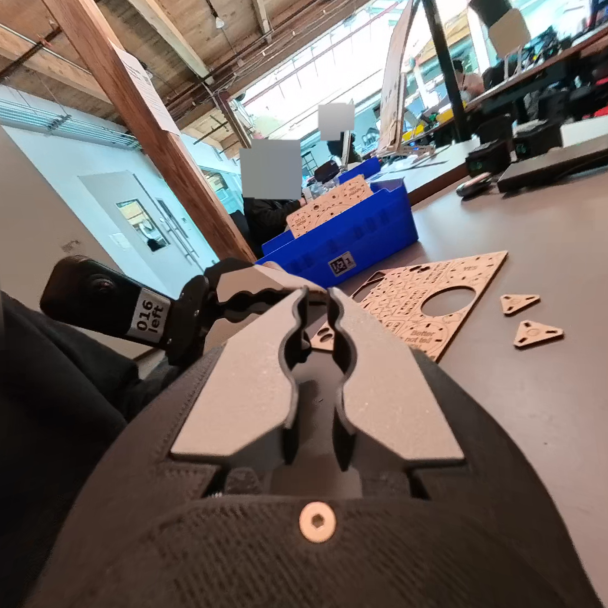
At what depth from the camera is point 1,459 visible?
0.758 feet

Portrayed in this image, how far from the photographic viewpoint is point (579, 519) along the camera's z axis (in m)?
0.11

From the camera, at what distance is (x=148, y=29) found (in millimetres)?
4020

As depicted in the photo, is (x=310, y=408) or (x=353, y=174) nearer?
(x=310, y=408)

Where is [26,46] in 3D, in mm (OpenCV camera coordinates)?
(-2757, -2556, 3246)

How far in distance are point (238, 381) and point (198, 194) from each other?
1.98 metres

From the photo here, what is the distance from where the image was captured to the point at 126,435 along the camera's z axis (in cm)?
6.9

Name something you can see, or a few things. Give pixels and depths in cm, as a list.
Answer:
- blue bin (340, 241): 48.3 cm
- grey table (541, 422): 15.2 cm

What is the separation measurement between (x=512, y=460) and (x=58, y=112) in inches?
231.40

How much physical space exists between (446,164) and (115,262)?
406.6 cm

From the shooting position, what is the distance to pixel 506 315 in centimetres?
23.5

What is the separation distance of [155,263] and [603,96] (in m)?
4.97

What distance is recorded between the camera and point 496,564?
4.2 centimetres

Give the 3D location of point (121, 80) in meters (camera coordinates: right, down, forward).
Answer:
(-0.940, -1.150, 1.650)

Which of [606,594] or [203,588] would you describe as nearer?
[203,588]

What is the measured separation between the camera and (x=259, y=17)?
4621 mm

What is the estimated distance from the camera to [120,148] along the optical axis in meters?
5.19

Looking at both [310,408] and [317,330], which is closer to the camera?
[310,408]
